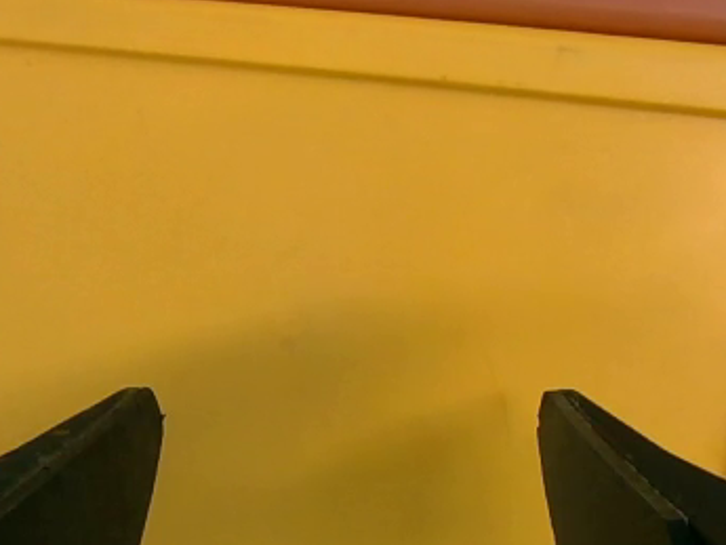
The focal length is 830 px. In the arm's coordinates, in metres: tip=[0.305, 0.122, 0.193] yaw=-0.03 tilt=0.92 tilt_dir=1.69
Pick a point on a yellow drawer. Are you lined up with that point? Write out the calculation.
Yellow drawer: pixel (352, 232)
Where the gripper would land, going straight down: (390, 391)
Error right in the image ~ -0.008 m
Error up in the image ~ 0.037 m
Image right, in the arm's axes = (cos(yaw), sin(yaw)) = (cos(-0.03), sin(-0.03)) = (1.000, -0.030)
Image up, in the arm's axes = (-sin(yaw), cos(yaw)) = (0.030, 1.000)
Move = error right * image right + error up * image up = -0.008 * (1.000, -0.030) + 0.037 * (0.030, 1.000) = (-0.007, 0.037) m
Target = tip + move = (0.305, 0.122) + (-0.007, 0.037) = (0.298, 0.159) m
Length of the move = sqrt((-0.007)**2 + 0.037**2) = 0.038 m
Lined up (within 0.02 m)? 0.038 >= 0.02, so no
